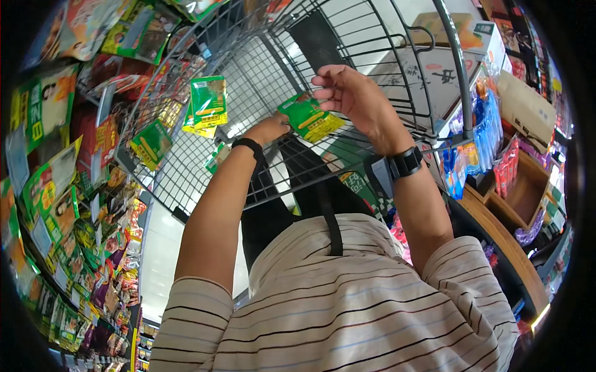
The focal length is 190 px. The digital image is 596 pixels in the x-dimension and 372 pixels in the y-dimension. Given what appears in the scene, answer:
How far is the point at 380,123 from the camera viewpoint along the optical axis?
242 mm

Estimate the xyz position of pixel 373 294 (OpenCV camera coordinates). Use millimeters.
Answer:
(86, 108, 152)

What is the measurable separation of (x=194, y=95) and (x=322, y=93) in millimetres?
468

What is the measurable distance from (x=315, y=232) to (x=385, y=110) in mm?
241

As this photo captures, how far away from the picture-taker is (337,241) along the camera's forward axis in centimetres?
31.8

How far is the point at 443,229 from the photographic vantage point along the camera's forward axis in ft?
0.739

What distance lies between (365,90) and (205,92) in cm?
52.5

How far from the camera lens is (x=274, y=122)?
0.456 meters

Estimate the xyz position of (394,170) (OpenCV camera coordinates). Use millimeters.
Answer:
(163, -21, 257)

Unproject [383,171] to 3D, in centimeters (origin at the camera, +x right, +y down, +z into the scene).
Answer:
(13.9, -1.8, 25.0)

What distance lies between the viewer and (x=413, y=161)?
235 mm

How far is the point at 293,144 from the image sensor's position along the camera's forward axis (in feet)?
2.028

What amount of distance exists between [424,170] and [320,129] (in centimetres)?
39.5

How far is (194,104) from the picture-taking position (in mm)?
546

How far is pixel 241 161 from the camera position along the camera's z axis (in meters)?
0.337

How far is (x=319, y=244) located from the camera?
32.0 cm

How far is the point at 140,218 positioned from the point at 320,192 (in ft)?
4.415
